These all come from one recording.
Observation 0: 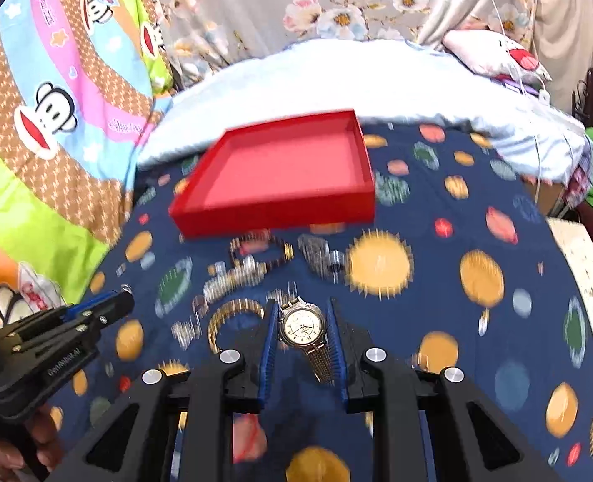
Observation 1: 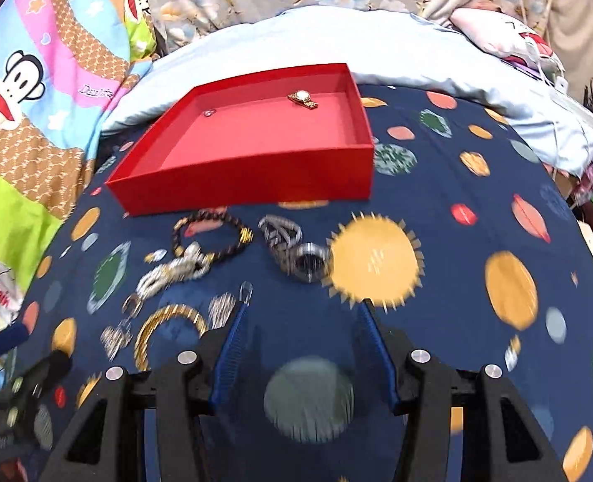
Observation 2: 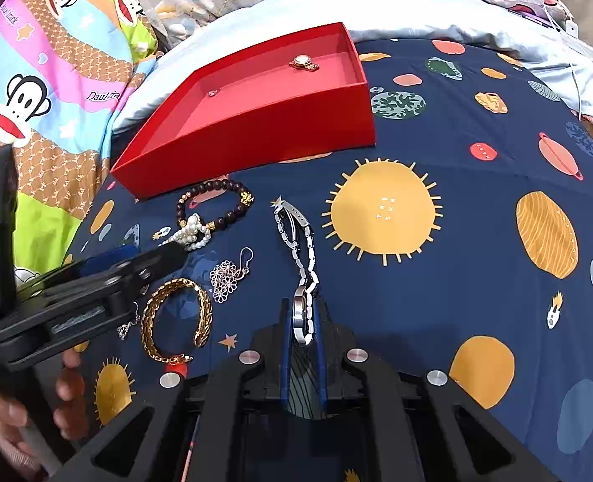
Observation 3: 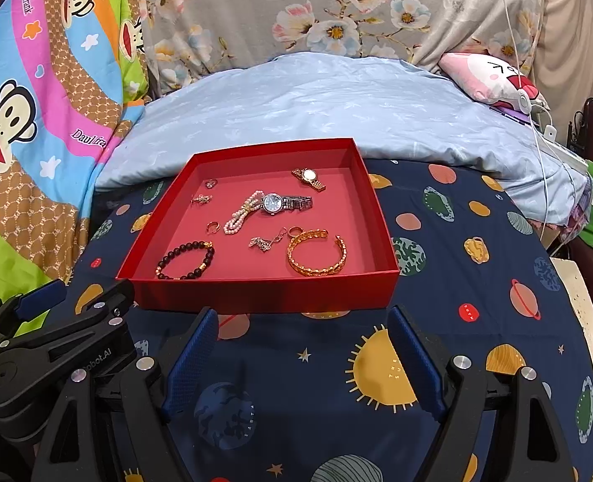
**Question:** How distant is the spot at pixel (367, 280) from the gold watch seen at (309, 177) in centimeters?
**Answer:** 20.1 centimetres

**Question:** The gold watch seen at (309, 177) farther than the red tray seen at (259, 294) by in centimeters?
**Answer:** 14.8 centimetres

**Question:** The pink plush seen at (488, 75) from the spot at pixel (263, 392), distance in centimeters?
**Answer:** 104.3 centimetres

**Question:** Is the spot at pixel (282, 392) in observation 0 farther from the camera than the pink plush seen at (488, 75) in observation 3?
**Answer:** no

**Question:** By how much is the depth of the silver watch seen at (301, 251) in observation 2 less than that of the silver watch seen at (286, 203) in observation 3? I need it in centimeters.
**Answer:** 17.0 centimetres

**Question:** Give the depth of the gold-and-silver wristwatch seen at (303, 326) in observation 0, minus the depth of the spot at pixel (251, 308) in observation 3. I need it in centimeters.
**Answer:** -9.9 centimetres

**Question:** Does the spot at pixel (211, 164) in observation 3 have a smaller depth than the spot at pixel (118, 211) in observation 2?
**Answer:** no

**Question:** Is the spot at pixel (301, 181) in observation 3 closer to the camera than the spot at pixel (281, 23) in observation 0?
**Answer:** yes

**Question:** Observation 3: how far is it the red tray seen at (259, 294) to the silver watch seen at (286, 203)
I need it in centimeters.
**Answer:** 14.6 centimetres

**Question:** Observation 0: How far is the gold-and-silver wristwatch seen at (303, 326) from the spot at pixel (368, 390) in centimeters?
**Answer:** 5.0 centimetres

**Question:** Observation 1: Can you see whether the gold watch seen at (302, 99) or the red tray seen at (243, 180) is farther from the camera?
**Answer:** the gold watch

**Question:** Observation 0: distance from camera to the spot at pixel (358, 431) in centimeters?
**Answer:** 14.7 centimetres

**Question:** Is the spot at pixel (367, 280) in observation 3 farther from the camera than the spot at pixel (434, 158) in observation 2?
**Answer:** yes

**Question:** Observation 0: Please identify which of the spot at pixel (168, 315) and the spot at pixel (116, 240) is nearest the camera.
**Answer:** the spot at pixel (168, 315)

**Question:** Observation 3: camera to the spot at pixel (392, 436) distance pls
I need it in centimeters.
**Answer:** 13.2 centimetres

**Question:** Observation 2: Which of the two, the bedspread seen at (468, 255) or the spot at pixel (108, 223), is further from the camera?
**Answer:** the spot at pixel (108, 223)

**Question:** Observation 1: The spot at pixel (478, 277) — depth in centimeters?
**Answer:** 14.3 centimetres

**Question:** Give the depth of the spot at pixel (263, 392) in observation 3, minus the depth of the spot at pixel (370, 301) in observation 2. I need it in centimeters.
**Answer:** 4.9 centimetres

